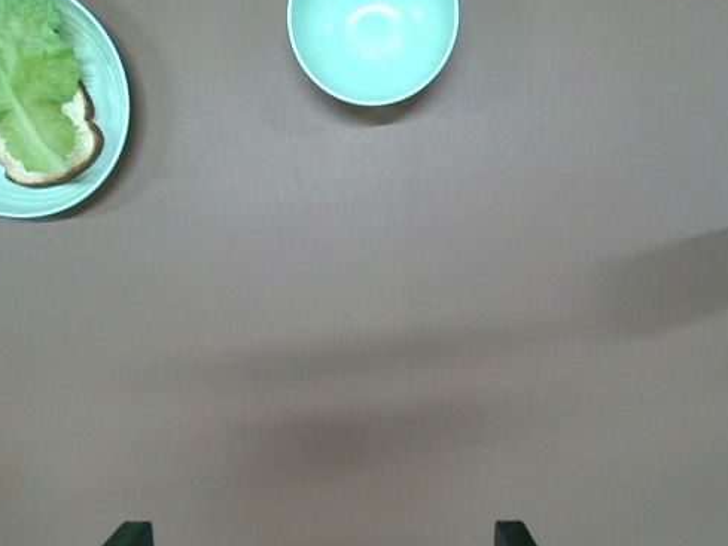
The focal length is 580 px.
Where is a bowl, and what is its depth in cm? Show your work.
Pixel: (372, 15)
Edges: (289, 29), (457, 29)
Apparent size = 457 − 289 = 168 px
Physical size ≈ 13.3 cm
Depth = focal length × physical size ÷ apparent size = 580 × 13.3 ÷ 168 = 45.9 cm
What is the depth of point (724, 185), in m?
0.523
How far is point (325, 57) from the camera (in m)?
0.485
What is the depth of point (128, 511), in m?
0.576
